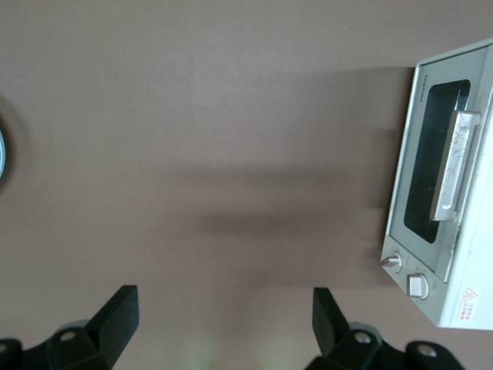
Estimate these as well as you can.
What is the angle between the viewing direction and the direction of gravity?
About 13 degrees
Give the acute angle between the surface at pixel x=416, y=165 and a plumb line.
About 3 degrees
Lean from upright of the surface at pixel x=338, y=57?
About 90 degrees
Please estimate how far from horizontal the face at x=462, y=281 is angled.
About 3 degrees
